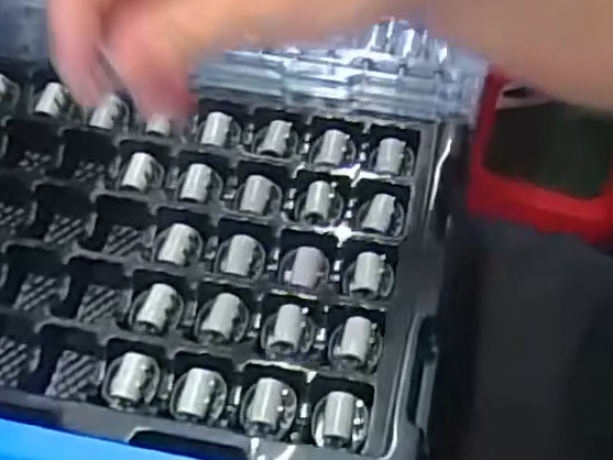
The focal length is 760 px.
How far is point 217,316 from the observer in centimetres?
36.9

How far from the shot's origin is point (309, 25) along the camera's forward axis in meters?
0.263

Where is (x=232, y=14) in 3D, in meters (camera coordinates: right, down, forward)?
(-0.024, -0.070, 0.254)

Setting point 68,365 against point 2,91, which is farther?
point 2,91

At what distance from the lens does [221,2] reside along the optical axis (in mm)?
250

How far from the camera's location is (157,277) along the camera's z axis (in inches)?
14.83

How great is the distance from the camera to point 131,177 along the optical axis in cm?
41.0

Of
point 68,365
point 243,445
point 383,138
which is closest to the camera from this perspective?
point 243,445

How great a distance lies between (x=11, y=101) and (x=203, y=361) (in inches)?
7.88

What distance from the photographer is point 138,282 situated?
1.235 ft

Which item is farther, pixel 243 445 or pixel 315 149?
pixel 315 149

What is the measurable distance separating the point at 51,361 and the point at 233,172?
0.438 feet

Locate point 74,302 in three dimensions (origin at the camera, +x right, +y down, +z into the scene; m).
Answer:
(-0.114, 0.036, 0.380)

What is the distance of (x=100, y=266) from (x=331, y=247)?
4.58 inches

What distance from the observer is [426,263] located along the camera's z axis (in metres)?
0.395

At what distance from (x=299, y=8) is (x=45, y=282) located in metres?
0.223

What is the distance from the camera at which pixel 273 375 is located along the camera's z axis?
0.350m

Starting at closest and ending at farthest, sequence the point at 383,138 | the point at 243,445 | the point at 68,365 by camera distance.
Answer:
the point at 243,445
the point at 68,365
the point at 383,138

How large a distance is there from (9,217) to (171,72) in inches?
8.08

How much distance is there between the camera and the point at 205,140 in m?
0.430

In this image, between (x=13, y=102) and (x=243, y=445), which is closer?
(x=243, y=445)

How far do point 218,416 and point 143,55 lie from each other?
17.2cm

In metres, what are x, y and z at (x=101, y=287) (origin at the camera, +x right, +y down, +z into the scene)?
(-0.106, 0.030, 0.398)
